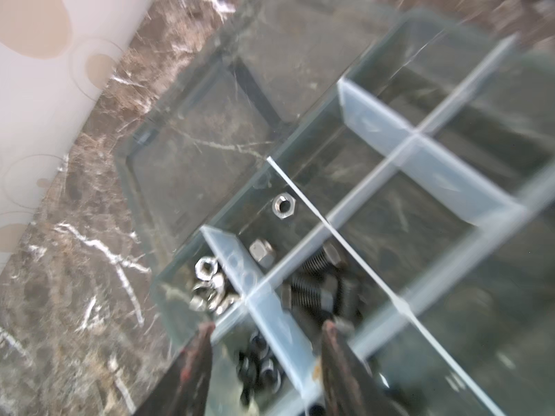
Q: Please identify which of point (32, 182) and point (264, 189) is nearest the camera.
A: point (264, 189)
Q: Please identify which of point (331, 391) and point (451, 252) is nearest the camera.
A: point (331, 391)
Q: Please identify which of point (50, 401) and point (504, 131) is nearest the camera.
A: point (504, 131)
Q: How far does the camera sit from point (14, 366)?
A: 30.6 cm
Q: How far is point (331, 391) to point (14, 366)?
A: 47.0 cm
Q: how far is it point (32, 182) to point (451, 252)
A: 61.8 cm
